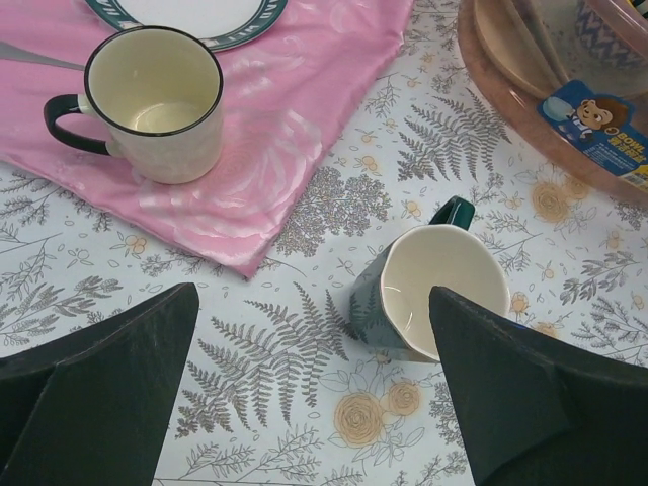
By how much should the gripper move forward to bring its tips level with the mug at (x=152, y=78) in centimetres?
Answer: 21.7 centimeters.
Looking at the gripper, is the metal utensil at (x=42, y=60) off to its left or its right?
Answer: Left.
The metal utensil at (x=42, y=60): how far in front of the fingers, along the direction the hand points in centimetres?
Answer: 26.5 centimeters.
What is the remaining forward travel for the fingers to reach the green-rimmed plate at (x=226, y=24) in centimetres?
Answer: 32.6 centimeters.
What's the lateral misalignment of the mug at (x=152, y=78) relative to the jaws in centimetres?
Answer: 12.8 centimeters to the left.
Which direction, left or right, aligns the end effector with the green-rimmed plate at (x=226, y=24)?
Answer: Left.
